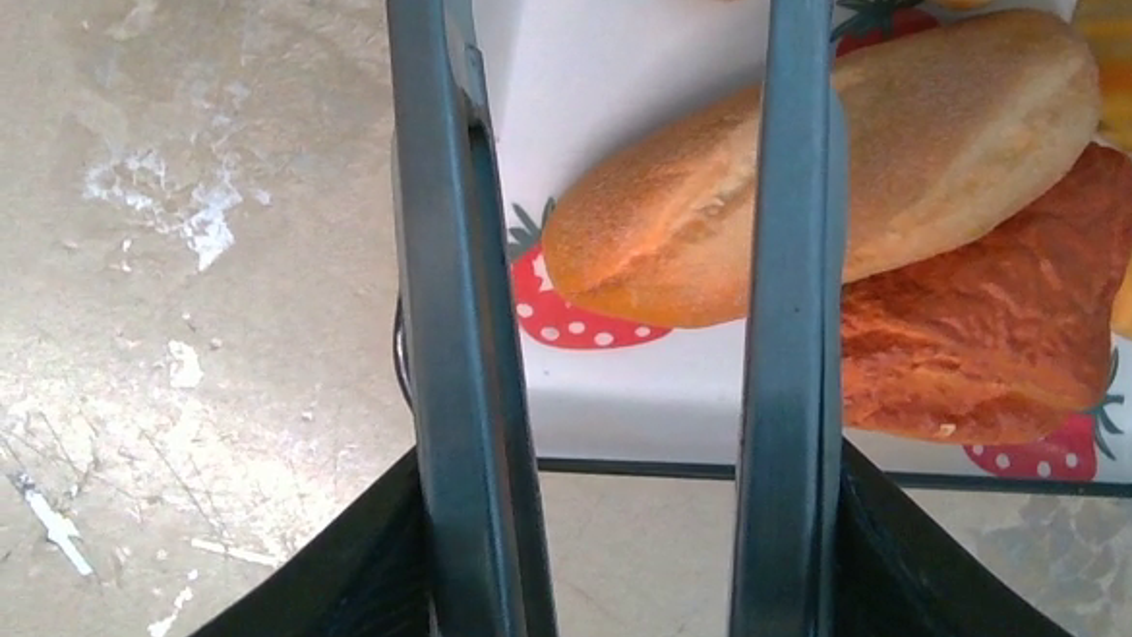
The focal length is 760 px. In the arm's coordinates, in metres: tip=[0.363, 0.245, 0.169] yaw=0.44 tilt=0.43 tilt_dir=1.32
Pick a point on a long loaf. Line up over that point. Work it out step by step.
Long loaf: at (929, 136)
Going straight down, the gripper lands at: (631, 467)
Offset right in the image ≈ 0.121 m
Offset up in the image ≈ 0.032 m
Image right, in the arm's axes = (cos(yaw), sin(yaw)) = (cos(0.44), sin(0.44)) = (0.905, 0.426)
Image up, in the arm's axes = (-sin(yaw), cos(yaw)) = (-0.426, 0.905)
Move = offset right · image right + offset up · image up = 0.121 · (0.905, 0.426) + 0.032 · (-0.426, 0.905) = (0.096, 0.081) m
New position = tip + move = (0.363, 0.245) + (0.096, 0.081) = (0.459, 0.326) m
Distance to move = √(0.096² + 0.081²) = 0.126 m
Lined up before the move (within 0.02 m)? 0.126 ≥ 0.02, so no
